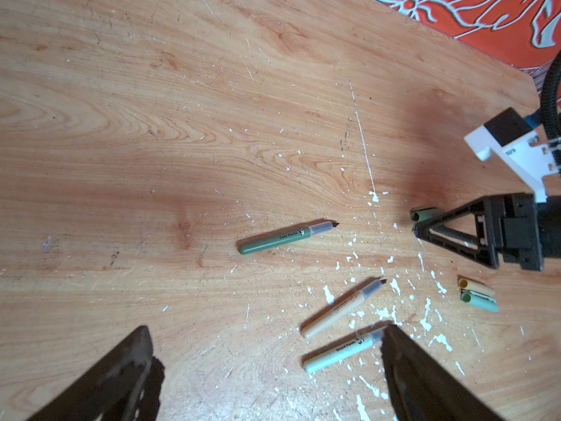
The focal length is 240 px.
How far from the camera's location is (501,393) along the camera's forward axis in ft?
1.10

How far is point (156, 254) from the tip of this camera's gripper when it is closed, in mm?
156

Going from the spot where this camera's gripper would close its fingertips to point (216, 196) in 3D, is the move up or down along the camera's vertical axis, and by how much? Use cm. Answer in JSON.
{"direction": "up", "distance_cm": 6.1}

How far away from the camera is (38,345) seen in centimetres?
16.6

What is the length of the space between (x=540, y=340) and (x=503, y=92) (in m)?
0.46

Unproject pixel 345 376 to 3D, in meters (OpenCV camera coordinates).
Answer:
(0.066, 0.161, 0.255)

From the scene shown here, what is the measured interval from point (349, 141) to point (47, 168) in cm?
33.3

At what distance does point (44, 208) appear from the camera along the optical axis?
183 millimetres

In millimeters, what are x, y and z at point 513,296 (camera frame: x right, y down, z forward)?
(356, 123, 392)

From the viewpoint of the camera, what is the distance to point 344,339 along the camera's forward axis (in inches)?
10.40

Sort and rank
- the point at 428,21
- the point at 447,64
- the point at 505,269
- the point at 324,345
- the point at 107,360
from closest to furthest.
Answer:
the point at 107,360 < the point at 324,345 < the point at 505,269 < the point at 447,64 < the point at 428,21

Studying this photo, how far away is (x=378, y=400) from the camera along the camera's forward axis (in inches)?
10.41

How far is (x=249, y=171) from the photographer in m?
0.26

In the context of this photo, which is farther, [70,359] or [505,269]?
[505,269]

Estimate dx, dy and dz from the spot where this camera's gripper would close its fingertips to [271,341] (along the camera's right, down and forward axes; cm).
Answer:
(-0.2, 7.1, 13.8)

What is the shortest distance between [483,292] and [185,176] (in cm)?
42.0

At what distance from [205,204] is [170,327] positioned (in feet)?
0.35

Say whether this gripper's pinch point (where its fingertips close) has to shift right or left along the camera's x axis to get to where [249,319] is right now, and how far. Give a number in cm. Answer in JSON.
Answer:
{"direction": "left", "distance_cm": 2.4}

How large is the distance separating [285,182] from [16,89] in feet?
0.87

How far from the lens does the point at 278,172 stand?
27.7 cm

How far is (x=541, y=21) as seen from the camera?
531mm

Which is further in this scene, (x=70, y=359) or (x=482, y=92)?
(x=482, y=92)

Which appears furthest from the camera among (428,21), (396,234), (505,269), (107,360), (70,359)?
(428,21)

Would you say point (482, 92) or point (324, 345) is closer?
point (324, 345)

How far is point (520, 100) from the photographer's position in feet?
1.86

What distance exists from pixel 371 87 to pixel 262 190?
0.26m

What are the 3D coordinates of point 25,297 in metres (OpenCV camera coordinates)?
(-0.193, 0.061, 0.168)
